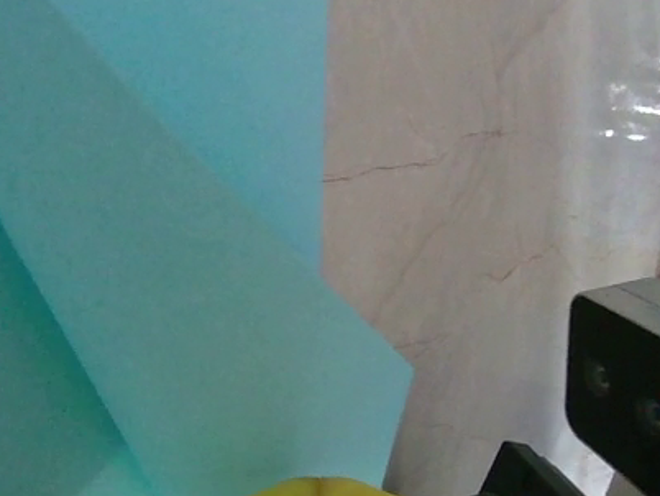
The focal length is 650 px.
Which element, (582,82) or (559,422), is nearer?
(582,82)

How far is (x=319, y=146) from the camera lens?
0.13m

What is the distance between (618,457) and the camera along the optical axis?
15.5 centimetres

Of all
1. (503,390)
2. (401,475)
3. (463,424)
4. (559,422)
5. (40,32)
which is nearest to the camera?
(40,32)

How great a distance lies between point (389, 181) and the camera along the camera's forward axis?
15.3 cm

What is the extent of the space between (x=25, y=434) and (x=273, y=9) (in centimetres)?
7.8

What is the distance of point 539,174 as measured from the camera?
23.3cm

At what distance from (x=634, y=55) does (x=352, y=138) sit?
0.751 feet

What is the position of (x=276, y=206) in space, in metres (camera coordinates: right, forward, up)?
(-0.010, 0.121, 0.008)

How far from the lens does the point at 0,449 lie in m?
0.09

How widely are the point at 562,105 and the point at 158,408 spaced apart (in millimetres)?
198

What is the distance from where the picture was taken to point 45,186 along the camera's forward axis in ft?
0.25

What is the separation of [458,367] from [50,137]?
16.2 centimetres

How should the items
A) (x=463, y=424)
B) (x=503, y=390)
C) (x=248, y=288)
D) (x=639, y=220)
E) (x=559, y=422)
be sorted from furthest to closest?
(x=639, y=220) > (x=559, y=422) > (x=503, y=390) > (x=463, y=424) > (x=248, y=288)

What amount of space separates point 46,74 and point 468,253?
14.7 cm

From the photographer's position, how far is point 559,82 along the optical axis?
232 mm

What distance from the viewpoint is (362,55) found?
13.5cm

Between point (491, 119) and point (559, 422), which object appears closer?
point (491, 119)

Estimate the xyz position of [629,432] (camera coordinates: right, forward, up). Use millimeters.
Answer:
(70, 150, -43)

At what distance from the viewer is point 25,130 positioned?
73 mm

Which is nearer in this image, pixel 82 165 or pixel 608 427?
pixel 82 165

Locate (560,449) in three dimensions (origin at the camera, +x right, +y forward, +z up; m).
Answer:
(0.124, 0.344, -0.108)

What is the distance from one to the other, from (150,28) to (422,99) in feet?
0.27
